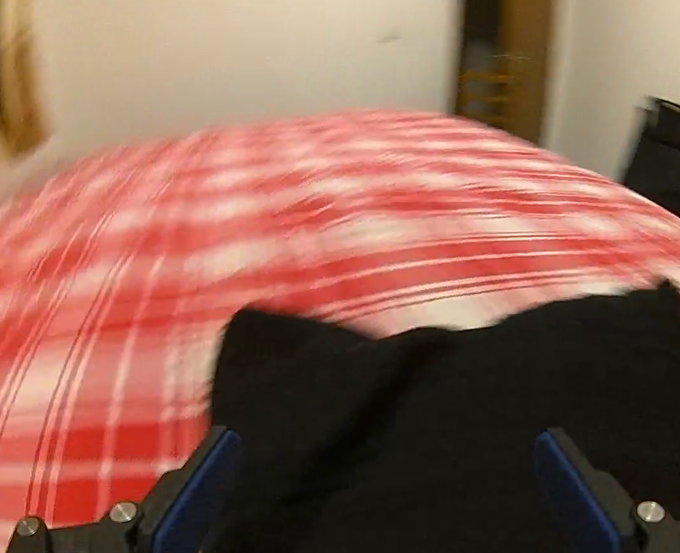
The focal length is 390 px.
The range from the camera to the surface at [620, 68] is 71.6 inches.
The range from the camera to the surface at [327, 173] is 25.4 inches.
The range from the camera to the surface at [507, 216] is 19.2 inches.
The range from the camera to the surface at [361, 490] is 6.0 inches.
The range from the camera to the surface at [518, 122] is 89.4 inches.
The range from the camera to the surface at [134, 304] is 13.2 inches.
